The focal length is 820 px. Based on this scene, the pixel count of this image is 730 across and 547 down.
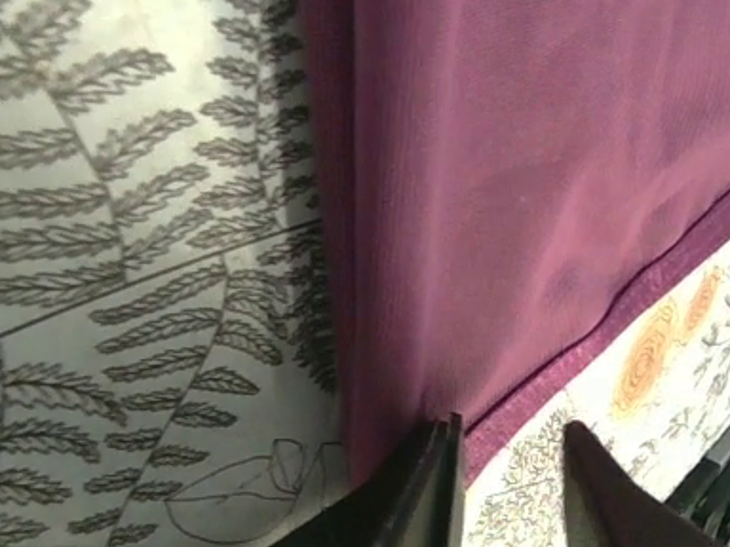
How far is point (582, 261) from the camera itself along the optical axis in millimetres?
166

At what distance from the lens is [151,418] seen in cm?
9.8

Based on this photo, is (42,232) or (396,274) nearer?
(42,232)

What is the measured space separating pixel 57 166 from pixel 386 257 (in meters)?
0.046

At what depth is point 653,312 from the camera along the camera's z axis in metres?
0.229

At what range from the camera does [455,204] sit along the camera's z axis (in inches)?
4.95

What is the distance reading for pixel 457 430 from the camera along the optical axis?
0.142 m

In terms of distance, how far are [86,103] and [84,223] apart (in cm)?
1.1

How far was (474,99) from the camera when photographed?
12.0 centimetres

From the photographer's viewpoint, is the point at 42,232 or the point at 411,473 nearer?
the point at 42,232

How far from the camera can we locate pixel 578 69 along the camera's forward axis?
13.9 cm

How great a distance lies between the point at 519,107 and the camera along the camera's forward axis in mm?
130

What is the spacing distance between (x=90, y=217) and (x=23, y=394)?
1.8 centimetres

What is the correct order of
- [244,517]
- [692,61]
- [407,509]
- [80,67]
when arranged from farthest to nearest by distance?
1. [692,61]
2. [244,517]
3. [407,509]
4. [80,67]

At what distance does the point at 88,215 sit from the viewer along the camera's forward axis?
0.083 metres

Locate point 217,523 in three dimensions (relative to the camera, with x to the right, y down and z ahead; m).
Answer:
(-0.019, 0.034, 0.114)

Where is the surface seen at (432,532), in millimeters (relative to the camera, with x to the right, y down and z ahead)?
(10, 36, 113)

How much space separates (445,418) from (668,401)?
169mm

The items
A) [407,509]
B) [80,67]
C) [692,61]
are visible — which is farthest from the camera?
[692,61]

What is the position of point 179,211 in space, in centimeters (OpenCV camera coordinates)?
(-1.9, -0.6, 9.0)

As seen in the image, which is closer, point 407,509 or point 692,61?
point 407,509

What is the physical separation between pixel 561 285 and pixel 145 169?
0.100m

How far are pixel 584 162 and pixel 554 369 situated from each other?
49 mm
